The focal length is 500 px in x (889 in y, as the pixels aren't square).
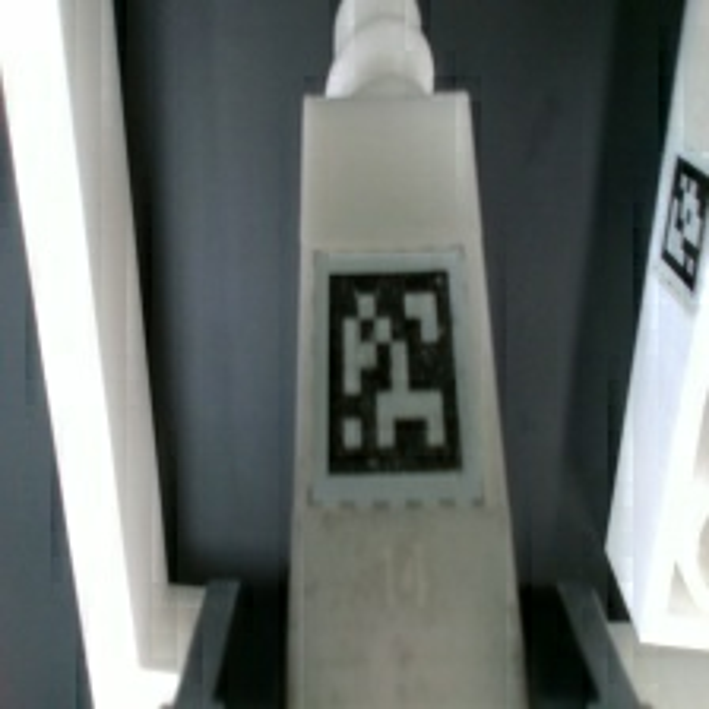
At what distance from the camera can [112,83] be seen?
0.169m

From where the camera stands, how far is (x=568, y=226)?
0.176m

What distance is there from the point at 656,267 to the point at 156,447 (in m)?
0.191

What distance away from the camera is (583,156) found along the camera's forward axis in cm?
17.1

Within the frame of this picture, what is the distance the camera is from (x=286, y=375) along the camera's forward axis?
194 mm

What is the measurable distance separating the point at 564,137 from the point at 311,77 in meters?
0.086

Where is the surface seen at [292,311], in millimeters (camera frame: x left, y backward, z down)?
(25, -188, -8)

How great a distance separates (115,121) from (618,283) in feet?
0.585

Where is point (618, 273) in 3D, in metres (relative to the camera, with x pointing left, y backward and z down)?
(-0.092, -0.179, -0.015)

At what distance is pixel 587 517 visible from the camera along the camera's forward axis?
0.201 meters

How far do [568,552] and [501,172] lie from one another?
0.094 metres

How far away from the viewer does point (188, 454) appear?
204mm

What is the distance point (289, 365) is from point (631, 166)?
0.128 meters

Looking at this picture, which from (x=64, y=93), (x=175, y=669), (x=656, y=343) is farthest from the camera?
(x=175, y=669)

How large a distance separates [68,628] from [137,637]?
0.195 ft

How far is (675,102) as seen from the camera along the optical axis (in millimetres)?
163

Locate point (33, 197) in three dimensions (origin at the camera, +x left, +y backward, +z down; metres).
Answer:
(0.100, -0.153, -0.026)

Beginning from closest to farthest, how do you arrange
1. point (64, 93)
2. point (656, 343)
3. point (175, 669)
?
1. point (64, 93)
2. point (656, 343)
3. point (175, 669)

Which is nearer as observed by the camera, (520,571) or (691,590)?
(691,590)

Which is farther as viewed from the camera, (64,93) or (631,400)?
(631,400)

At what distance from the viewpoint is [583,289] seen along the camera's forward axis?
0.180 m

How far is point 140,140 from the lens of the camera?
17.7 centimetres

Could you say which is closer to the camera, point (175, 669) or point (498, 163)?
point (498, 163)
